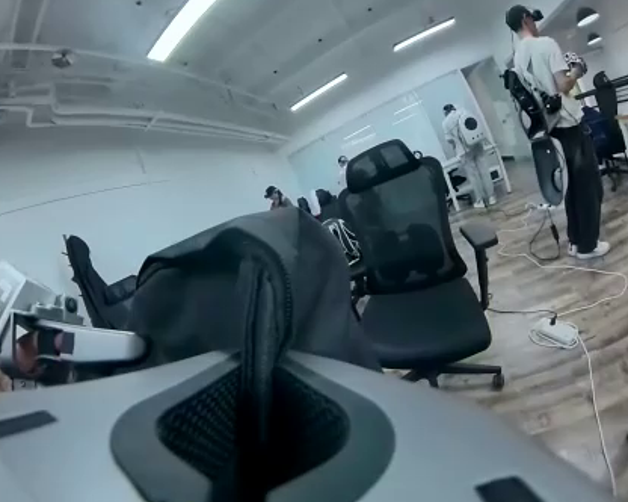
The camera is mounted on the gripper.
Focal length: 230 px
Check whether the distance from the camera to the chair at pixel (420, 266) exceeds 0.6 meters. Return JSON.
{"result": true}
Is pixel (376, 167) at less than 0.6 meters from the camera? Return JSON.
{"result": false}
Give the depth of pixel (409, 102) relative to the camera. Answer in m. Roughly is fine. Return JSON.
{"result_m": 4.2}
Depth of pixel (80, 259) from the viewer? Answer in m. Roughly is fine. Return JSON.
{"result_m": 1.3}
Judging from the image, how far is pixel (80, 259) from the chair at pixel (420, 266)? Answer in m. Roughly is fine. Return JSON.
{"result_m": 2.4}
